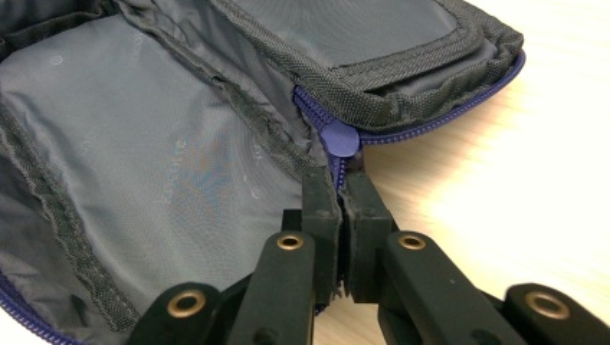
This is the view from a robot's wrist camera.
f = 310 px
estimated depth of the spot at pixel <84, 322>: 4.6 inches
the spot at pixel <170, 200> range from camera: 6.0 inches
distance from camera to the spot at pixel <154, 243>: 5.4 inches
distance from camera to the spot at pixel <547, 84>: 5.5 inches
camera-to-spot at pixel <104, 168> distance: 6.7 inches
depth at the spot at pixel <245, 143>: 6.3 inches
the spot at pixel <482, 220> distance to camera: 4.8 inches
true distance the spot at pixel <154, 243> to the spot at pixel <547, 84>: 7.5 inches
